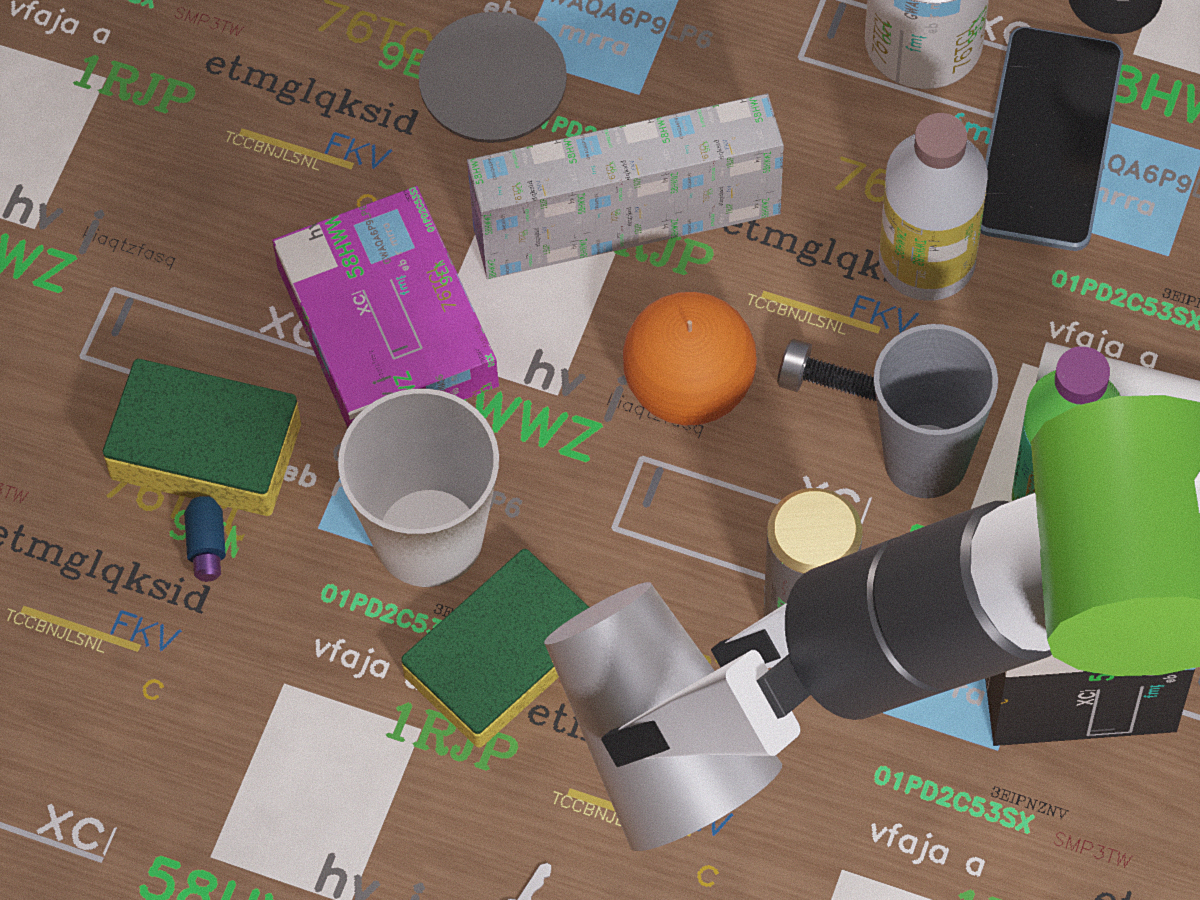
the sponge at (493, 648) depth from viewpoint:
8.0 feet
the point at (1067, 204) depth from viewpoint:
8.4 feet
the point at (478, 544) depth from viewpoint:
8.0 feet
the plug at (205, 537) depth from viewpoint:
8.1 feet
